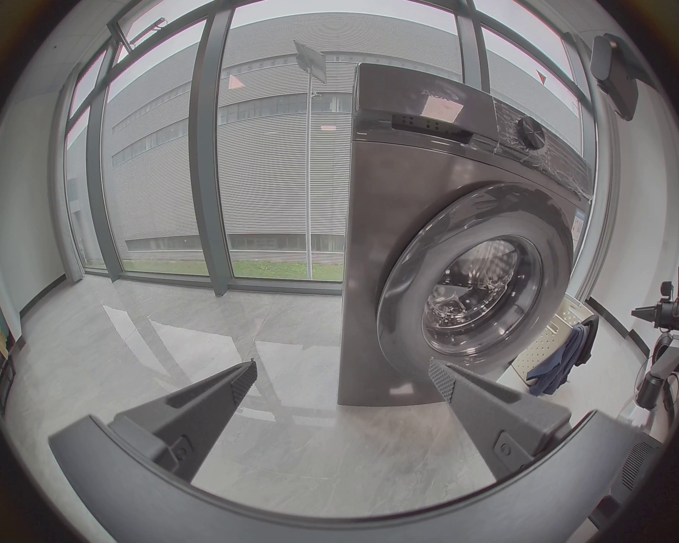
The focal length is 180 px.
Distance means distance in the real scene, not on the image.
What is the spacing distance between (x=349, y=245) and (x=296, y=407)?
1.884 ft

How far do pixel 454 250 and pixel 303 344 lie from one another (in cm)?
72.5

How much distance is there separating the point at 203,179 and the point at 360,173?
100.6 cm

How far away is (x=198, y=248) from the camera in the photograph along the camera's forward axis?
1.059 metres

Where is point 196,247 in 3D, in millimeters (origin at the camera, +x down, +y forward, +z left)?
(-159, 1058, 973)

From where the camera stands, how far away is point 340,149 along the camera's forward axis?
0.831m

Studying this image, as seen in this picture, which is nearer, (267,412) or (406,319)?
(406,319)

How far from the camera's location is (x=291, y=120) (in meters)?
0.765

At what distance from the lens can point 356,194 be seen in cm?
24.7

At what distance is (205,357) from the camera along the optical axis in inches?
25.74

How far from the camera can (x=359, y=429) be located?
464 millimetres

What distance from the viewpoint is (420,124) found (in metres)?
0.191

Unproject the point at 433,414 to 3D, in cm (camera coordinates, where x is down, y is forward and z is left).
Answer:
(49.4, 48.9, -32.3)

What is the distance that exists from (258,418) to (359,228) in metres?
0.650

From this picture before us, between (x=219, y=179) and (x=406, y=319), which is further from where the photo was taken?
(x=219, y=179)

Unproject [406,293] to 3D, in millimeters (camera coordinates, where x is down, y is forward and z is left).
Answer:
(36, 278, -106)

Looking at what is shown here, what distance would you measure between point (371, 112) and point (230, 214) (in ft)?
3.539

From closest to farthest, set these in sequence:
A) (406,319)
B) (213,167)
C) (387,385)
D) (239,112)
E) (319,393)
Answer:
(406,319)
(387,385)
(319,393)
(239,112)
(213,167)

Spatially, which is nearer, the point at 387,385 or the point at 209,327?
the point at 387,385

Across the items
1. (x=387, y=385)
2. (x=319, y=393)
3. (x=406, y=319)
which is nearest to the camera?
(x=406, y=319)

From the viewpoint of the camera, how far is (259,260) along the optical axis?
1126 mm

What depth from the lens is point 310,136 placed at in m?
0.805

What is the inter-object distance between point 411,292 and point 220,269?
3.772 feet
